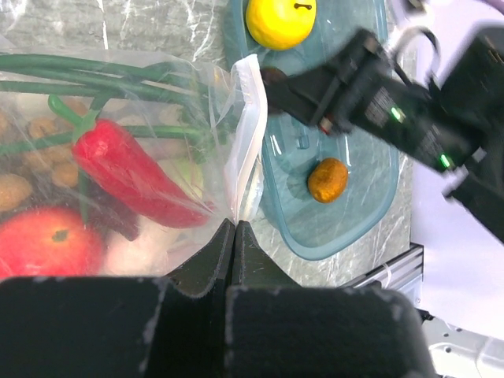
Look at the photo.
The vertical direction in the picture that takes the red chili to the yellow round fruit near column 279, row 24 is up.
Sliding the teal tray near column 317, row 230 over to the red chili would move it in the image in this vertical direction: up.
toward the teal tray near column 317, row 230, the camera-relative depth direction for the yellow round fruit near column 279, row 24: farther
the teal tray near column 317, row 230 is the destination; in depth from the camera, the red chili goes farther
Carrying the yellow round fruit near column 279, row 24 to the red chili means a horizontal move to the left in the frame.
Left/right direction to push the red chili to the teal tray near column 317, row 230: right.
